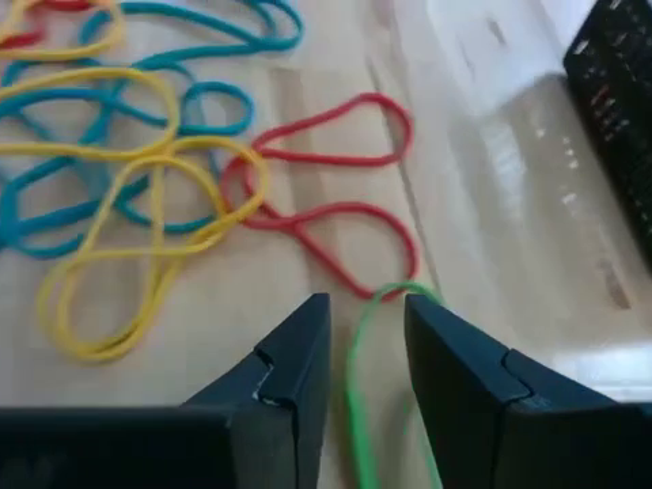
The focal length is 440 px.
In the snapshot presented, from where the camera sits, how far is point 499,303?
15.4 cm

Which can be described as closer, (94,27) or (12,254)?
(12,254)

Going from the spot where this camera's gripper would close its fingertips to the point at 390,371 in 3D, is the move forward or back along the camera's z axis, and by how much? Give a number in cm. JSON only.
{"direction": "forward", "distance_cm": 2.2}

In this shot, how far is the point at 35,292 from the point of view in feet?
0.368

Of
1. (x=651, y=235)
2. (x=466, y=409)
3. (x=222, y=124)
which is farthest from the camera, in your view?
(x=651, y=235)

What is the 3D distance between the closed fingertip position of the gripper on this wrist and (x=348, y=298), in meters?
0.029

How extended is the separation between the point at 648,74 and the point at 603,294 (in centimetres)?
9.3

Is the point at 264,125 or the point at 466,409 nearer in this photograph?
the point at 466,409

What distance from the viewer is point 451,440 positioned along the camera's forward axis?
7.9 centimetres

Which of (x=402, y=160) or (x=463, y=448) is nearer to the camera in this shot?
(x=463, y=448)

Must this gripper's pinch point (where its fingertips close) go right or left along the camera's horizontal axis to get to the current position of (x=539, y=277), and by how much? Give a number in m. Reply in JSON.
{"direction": "right", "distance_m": 0.067}

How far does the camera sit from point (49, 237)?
0.389 feet

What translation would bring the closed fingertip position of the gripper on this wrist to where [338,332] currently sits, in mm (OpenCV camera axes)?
(-9, 8, 23)

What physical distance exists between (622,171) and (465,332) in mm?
161

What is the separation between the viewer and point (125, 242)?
0.124 m

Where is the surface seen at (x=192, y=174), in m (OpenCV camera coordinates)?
(-0.041, -0.021, 0.137)

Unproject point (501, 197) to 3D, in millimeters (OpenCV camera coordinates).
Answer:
(71, -19, 177)

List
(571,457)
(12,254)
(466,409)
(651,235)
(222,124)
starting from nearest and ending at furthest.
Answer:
1. (571,457)
2. (466,409)
3. (12,254)
4. (222,124)
5. (651,235)

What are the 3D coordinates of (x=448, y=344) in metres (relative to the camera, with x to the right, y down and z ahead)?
(0.022, 0.018, 0.080)

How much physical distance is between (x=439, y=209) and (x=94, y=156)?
0.115 meters

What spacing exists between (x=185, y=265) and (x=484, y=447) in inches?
3.58

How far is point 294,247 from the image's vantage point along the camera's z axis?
14.0 centimetres

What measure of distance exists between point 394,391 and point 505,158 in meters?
0.115

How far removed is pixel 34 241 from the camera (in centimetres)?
11.7

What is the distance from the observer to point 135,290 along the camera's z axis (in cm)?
12.0

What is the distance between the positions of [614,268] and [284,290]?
0.139m

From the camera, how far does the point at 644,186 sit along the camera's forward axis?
184 millimetres
